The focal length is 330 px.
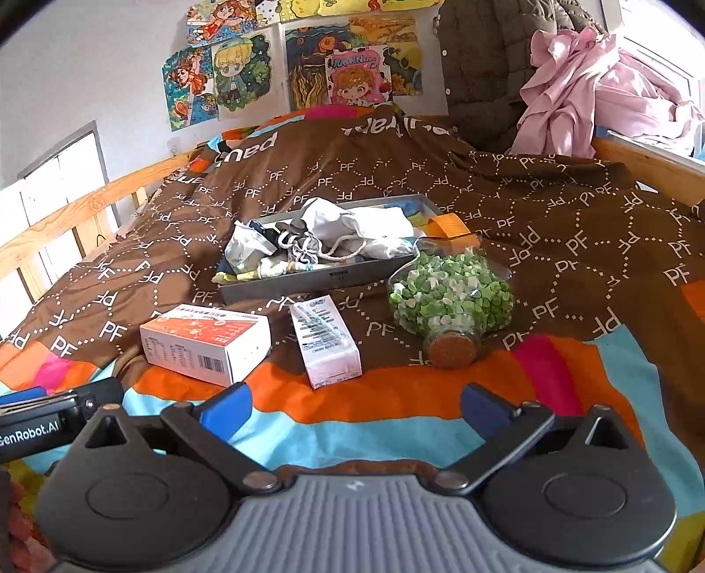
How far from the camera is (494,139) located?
2.502 ft

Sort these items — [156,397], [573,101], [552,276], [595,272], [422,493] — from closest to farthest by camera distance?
1. [422,493]
2. [156,397]
3. [595,272]
4. [552,276]
5. [573,101]

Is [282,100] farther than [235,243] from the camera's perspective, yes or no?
Yes

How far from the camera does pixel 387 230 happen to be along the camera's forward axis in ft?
1.392

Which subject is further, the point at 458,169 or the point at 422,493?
the point at 458,169

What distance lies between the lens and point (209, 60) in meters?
0.979

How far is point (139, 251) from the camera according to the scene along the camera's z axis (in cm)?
45.1

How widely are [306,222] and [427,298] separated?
192 mm

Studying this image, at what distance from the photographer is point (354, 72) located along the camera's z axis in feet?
3.400

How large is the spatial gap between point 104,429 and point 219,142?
4.047 ft

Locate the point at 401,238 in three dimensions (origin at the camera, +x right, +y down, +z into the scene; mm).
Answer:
(60, -90, 425)

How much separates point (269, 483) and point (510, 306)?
0.327 metres

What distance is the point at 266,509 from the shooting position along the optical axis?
0.157ft

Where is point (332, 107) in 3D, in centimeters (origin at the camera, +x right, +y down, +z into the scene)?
(-7.4, -59.9, 85.7)

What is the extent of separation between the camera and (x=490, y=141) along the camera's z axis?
0.777 metres

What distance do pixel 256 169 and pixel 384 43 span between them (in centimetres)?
79.7

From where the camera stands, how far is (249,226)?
45.7 centimetres

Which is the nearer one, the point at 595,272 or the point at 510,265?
the point at 595,272

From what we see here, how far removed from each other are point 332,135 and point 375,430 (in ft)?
2.519

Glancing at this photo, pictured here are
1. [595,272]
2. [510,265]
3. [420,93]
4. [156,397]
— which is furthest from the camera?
[420,93]

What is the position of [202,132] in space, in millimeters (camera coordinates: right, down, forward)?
(-668, -754, 1160)

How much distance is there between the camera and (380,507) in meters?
0.050

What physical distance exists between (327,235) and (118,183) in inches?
26.45
